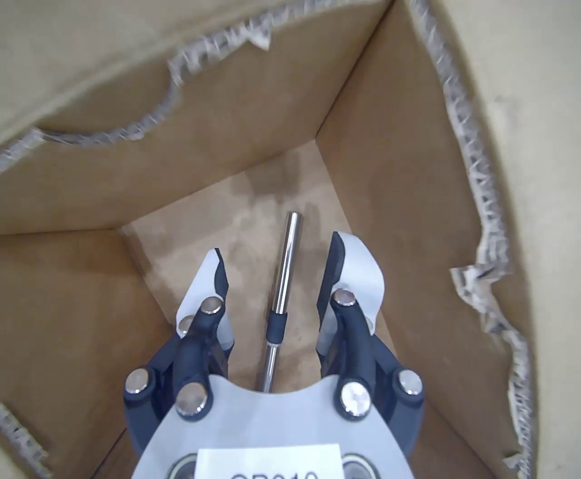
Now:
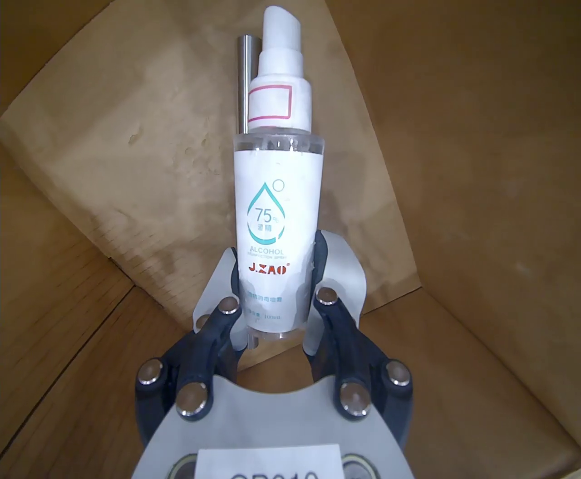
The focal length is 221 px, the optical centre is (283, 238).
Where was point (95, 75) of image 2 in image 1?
[200, 209]
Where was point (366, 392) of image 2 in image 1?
on the gripper
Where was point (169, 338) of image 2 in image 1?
hidden
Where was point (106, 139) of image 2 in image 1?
[195, 246]
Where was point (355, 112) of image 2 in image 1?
hidden
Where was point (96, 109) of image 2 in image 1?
[194, 227]
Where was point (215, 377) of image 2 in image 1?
on the gripper
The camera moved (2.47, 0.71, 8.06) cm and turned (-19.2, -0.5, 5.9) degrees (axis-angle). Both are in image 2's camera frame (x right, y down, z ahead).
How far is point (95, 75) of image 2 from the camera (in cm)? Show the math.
Match in image 1: (200, 209)
Lens distortion: too large to triangulate
Estimated depth ≈ 12.4 cm
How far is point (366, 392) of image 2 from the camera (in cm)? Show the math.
Match in image 1: it moves with the camera, so can't triangulate
Estimated depth ≈ 6.0 cm
